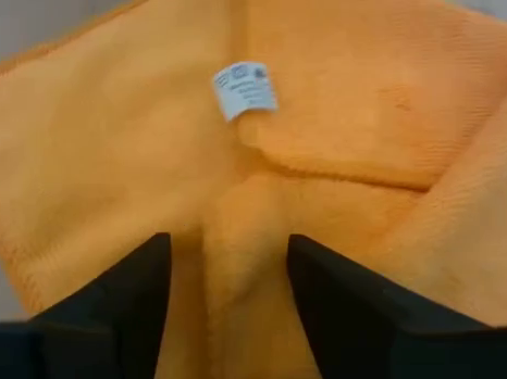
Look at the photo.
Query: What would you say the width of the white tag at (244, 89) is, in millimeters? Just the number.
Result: 21
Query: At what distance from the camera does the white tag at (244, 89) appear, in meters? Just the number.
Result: 0.13
